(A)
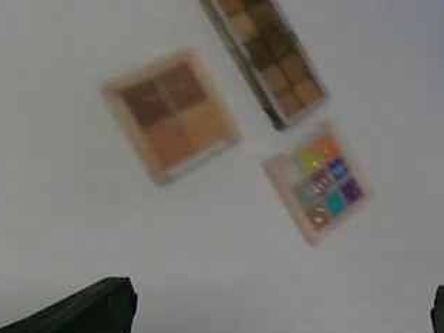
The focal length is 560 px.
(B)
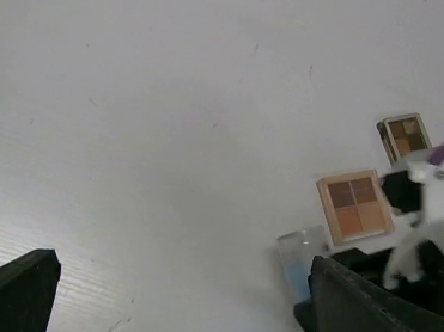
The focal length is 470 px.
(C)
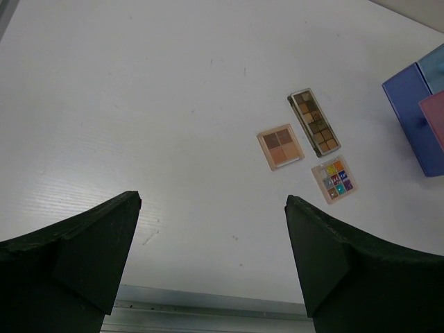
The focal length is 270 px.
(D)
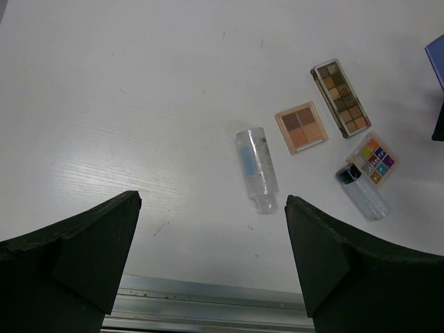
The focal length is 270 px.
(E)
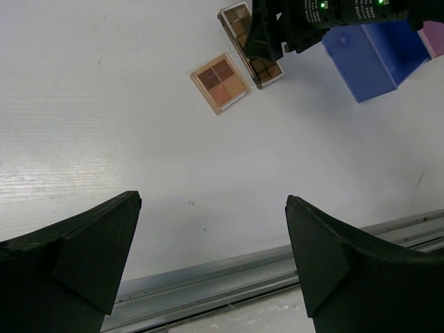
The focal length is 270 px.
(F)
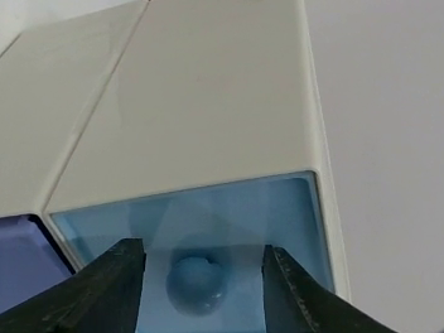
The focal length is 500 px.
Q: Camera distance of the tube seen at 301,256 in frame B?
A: approximately 40.7cm
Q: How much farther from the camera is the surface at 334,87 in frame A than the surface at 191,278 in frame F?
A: 29.8cm
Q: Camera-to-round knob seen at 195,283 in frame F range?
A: approximately 14.3cm
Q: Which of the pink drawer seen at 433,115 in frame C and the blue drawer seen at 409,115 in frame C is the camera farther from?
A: the blue drawer
